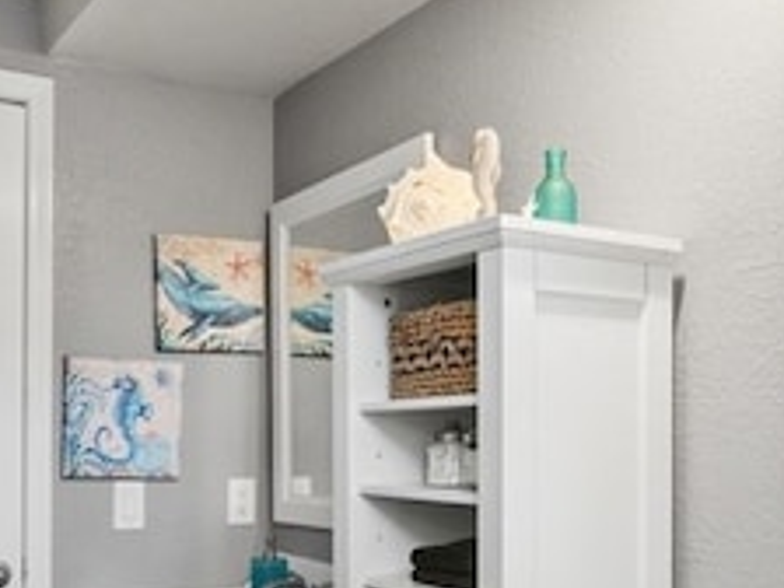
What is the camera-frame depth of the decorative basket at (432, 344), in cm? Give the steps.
Edge pixels: (432, 303), (432, 399)
Real size parallel to the image plane ~ 16.7 cm
Size in the image = 399 - 303 = 96 px
Focal length ~ 1050 px
Distance from the camera = focal length * real size / size in the image = 1050 * 16.7 / 96 = 182.7 cm
